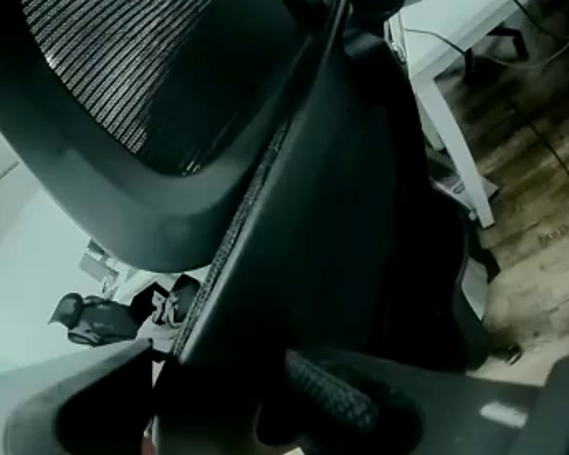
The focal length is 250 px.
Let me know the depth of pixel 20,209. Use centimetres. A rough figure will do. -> Close to 226 centimetres.
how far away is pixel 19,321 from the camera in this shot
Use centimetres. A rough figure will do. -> It's 177 centimetres away.
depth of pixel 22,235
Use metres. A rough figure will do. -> I'd say 2.17 metres.
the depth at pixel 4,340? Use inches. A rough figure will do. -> Estimated at 61 inches.
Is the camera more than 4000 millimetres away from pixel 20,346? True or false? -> False
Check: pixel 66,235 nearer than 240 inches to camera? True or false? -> True
